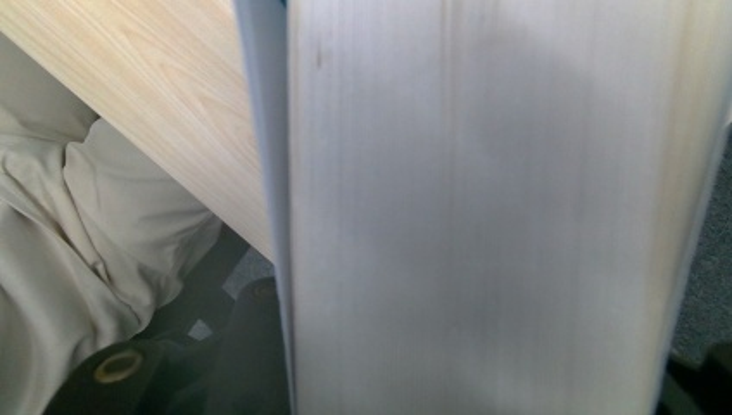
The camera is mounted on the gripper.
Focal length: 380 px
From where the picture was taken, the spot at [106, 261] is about 41 centimetres away.
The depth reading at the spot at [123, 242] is 41 centimetres.
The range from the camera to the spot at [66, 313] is 39 centimetres.
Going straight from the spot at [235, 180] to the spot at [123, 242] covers 18 centimetres.
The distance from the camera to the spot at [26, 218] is 38 centimetres.
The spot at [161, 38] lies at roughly 31 centimetres from the camera.
